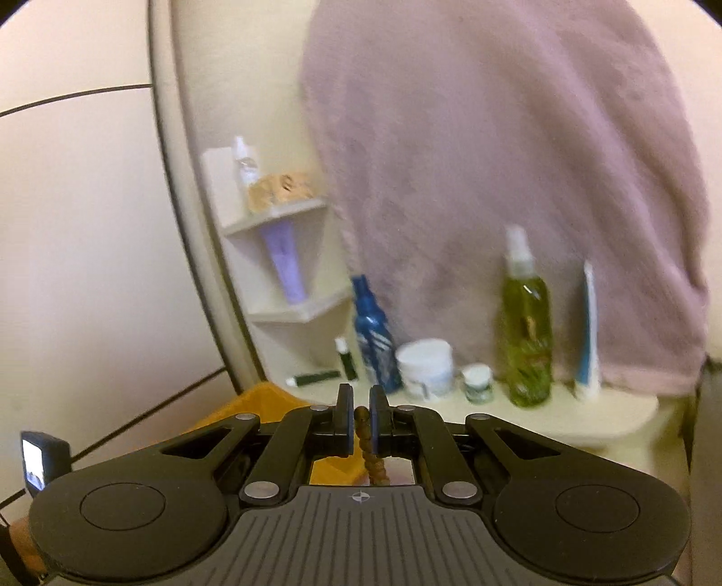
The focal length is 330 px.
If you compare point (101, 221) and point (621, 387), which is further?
point (101, 221)

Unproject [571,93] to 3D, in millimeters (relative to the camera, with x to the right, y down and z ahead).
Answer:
(190, -197, 206)

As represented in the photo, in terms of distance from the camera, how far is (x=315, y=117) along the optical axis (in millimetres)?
363

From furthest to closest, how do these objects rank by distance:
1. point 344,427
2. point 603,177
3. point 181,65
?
point 181,65 > point 603,177 > point 344,427

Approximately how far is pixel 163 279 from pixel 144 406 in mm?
239

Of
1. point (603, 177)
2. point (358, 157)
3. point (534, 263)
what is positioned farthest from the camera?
point (358, 157)

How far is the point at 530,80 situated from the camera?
221 mm

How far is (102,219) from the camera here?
451 millimetres

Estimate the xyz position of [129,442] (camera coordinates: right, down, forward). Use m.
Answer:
(-0.417, 0.235, 0.472)

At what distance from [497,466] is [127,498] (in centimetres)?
7.6

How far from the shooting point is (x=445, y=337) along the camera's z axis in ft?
1.262

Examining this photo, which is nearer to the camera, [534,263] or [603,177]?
[603,177]

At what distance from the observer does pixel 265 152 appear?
1.475 ft

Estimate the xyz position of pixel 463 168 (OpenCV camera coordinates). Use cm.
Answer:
(10.2, -14.2, 29.6)

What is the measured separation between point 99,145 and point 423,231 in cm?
60.7

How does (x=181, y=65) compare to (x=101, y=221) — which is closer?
(x=101, y=221)

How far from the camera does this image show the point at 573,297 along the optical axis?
28.2 cm

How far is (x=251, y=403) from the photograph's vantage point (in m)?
0.462

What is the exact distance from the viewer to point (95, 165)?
42.8 centimetres

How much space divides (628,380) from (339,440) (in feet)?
1.105

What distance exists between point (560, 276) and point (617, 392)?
0.460 feet

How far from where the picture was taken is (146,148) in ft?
1.663

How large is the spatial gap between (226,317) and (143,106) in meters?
0.489
